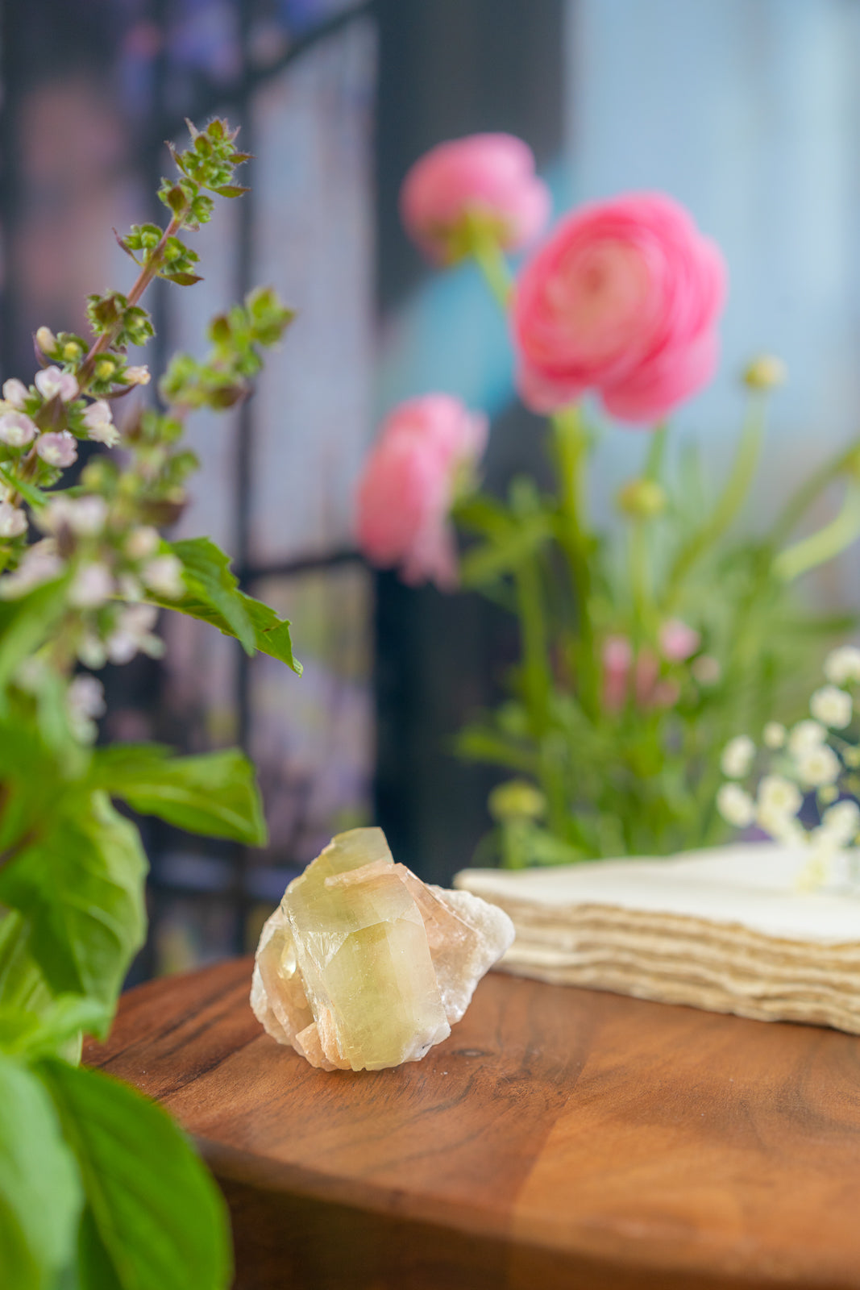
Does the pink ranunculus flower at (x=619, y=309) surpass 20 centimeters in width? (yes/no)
no
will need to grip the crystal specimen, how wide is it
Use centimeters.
approx. 4.8 centimeters
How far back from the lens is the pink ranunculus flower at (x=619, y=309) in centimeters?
approx. 46.5 centimeters
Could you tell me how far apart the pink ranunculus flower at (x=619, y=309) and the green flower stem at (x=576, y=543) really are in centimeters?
approx. 8.3 centimeters
